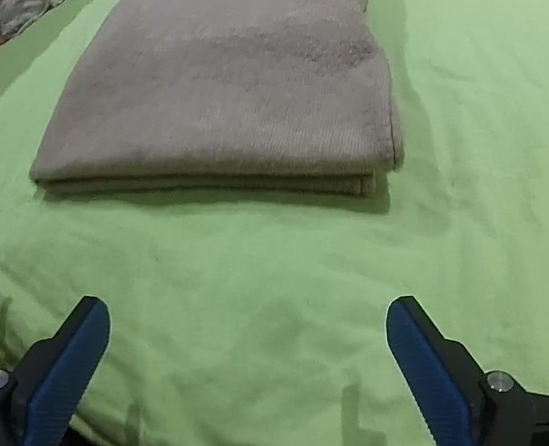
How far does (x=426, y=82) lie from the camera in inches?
9.80

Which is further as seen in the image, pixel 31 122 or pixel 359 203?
pixel 31 122

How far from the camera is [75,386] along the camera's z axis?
3.36 inches

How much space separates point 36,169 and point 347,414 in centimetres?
26.1

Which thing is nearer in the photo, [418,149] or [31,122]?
[418,149]

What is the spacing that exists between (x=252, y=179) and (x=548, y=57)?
24.2 cm

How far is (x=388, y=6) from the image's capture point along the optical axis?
29.7 centimetres

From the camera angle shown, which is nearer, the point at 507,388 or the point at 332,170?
the point at 507,388

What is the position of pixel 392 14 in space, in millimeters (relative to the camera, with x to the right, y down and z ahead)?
(106, -178, 291)

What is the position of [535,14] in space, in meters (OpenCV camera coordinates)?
(0.235, -0.176, 0.246)

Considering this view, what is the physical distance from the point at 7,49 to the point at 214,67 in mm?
509

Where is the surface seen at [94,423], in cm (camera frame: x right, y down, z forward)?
(-9.8, 11.4, 17.9)

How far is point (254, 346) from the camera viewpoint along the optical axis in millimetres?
183

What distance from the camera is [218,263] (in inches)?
8.29

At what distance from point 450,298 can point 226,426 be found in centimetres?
12.0

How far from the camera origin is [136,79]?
24.3 cm

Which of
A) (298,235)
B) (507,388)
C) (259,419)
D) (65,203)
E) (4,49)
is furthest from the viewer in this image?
(4,49)

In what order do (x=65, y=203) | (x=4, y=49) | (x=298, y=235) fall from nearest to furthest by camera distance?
1. (x=298, y=235)
2. (x=65, y=203)
3. (x=4, y=49)

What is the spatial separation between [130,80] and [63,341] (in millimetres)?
209

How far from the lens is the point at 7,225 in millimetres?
263

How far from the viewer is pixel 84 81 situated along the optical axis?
0.820ft

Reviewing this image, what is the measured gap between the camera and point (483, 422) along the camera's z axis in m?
0.067

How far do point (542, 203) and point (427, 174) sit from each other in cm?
7.0
